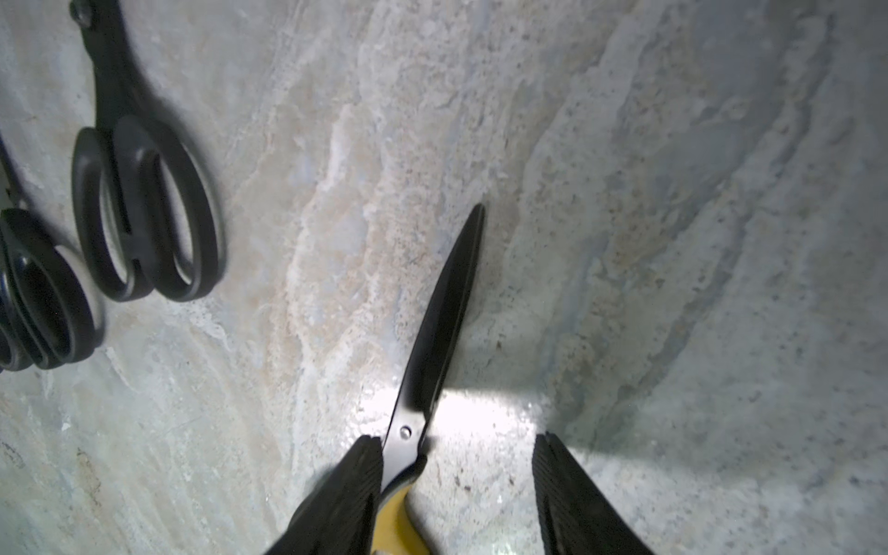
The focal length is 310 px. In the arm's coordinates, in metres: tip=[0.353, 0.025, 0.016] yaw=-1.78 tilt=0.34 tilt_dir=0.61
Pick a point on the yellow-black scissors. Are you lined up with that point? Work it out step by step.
Yellow-black scissors: at (447, 308)
Where the gripper would land: (464, 416)
Gap right in the picture ≈ -0.006 m
Gap up in the picture ≈ 0.039 m
Picture right, in the arm's axes = (cos(yaw), sin(yaw)) = (cos(-1.78), sin(-1.78)) = (-0.208, -0.978)
Picture up, in the arm's axes = (-sin(yaw), cos(yaw)) = (0.978, -0.208)
Move = gap right × picture right + gap up × picture up = -0.006 × (-0.208, -0.978) + 0.039 × (0.978, -0.208) = (0.039, -0.002) m
New position = tip + move = (0.353, 0.025) + (0.039, -0.002) = (0.392, 0.023) m
Distance to move = √(0.039² + (-0.002)²) = 0.039 m
Lined up (within 0.02 m)? 0.039 ≥ 0.02, so no
